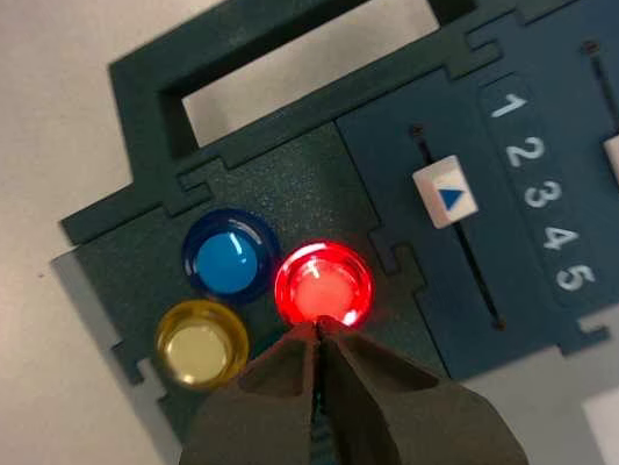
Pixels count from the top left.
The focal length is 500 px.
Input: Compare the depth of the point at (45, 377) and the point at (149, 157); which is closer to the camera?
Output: The point at (149, 157)
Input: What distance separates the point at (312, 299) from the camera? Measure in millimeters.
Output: Around 163 mm
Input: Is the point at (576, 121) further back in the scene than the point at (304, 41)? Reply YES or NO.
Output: NO
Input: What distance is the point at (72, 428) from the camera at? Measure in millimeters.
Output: Around 279 mm
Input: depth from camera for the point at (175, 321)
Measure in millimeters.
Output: Around 168 mm
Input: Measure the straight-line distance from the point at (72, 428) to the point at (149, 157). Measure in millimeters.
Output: Around 201 mm
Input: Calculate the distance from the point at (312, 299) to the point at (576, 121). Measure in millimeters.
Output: Around 99 mm
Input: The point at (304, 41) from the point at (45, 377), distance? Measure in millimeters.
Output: Around 232 mm
